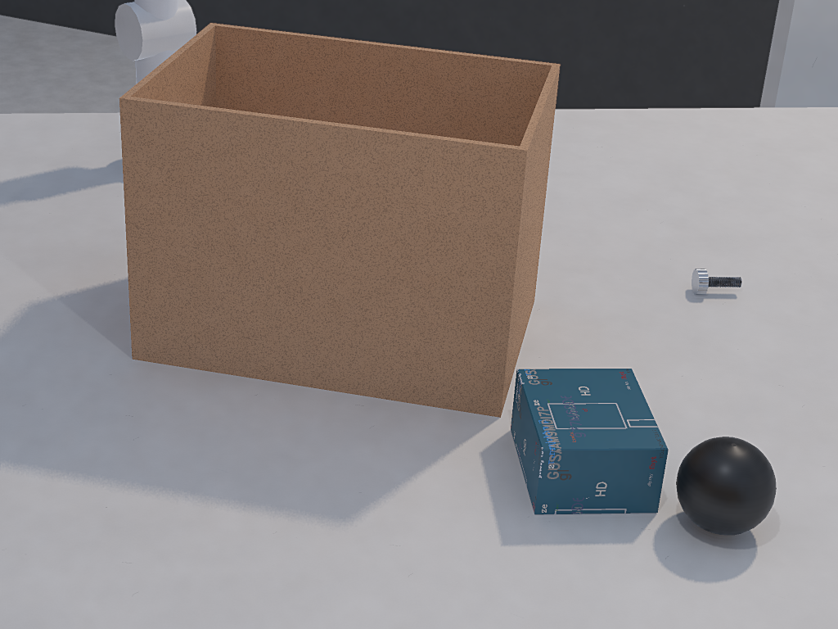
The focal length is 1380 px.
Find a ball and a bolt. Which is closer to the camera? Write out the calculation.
Ball: pixel (726, 486), depth: about 91.1 cm
Bolt: pixel (706, 282), depth: about 125.3 cm
Depths: 91.1 < 125.3
Closer: ball
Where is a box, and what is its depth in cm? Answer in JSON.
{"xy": [587, 441], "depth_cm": 94.3}
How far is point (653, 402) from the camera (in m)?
1.098
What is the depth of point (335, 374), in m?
1.078
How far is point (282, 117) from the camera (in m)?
0.991
